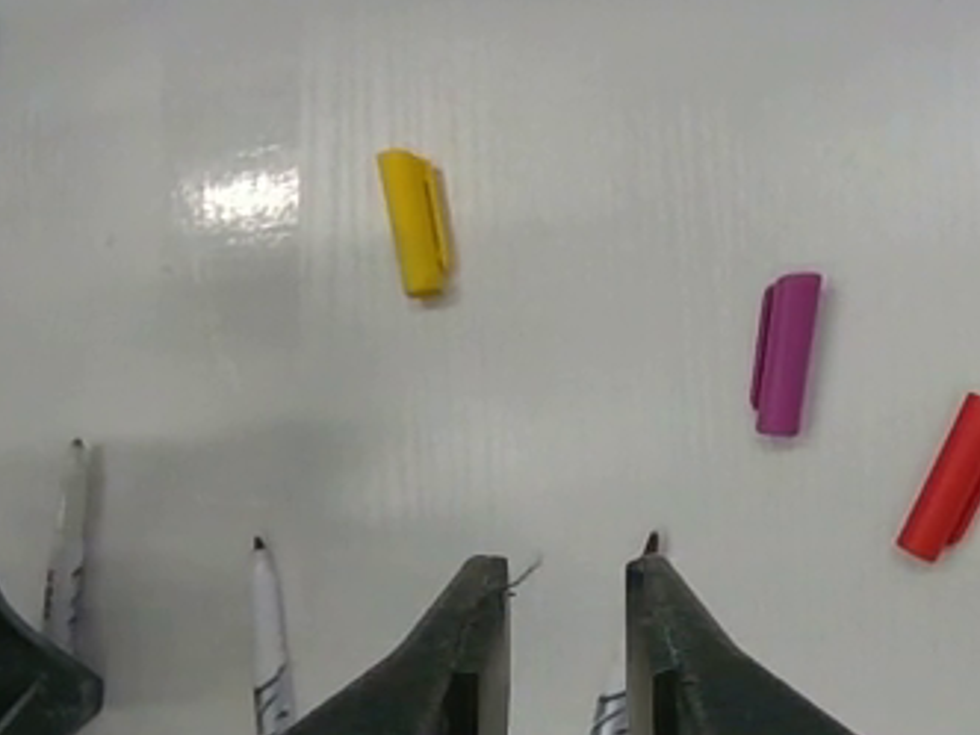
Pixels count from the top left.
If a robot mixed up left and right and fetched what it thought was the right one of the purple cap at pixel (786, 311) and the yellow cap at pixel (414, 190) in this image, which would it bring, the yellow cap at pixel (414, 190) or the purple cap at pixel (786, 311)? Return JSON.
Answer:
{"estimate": "the yellow cap"}
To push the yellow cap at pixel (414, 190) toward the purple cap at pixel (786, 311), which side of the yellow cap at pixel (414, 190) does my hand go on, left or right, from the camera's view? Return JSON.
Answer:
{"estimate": "left"}
